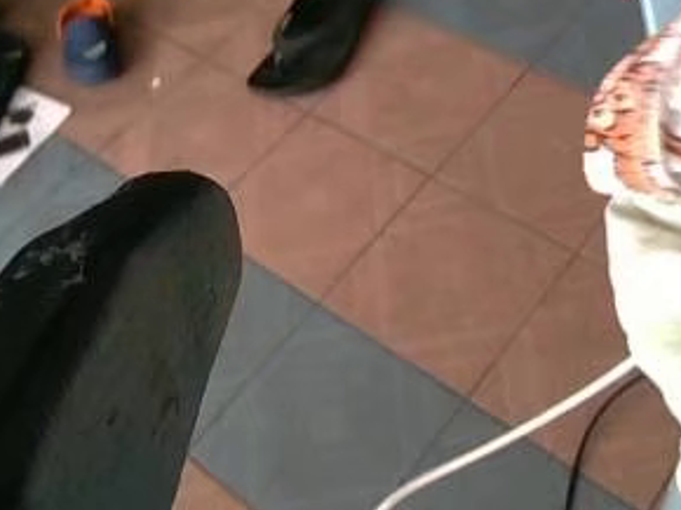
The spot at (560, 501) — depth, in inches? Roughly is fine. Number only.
33
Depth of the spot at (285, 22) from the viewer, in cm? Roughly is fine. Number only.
116
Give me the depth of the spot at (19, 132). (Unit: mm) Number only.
1246
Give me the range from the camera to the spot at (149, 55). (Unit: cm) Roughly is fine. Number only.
126
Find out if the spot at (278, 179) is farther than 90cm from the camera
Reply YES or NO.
YES
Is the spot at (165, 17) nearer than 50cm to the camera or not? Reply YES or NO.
NO
